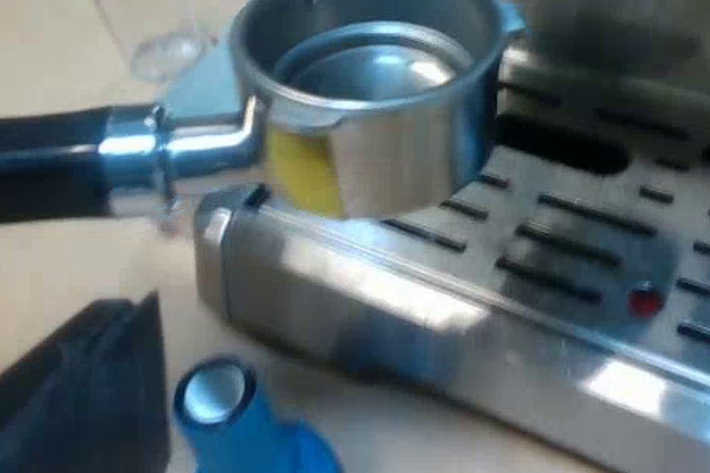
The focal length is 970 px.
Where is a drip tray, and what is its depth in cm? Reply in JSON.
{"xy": [567, 299], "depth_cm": 30.0}
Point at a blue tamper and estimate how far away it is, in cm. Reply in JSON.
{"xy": [245, 449], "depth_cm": 29.0}
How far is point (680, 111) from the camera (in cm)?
35.4
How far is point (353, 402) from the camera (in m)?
0.348
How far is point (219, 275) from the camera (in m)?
0.363
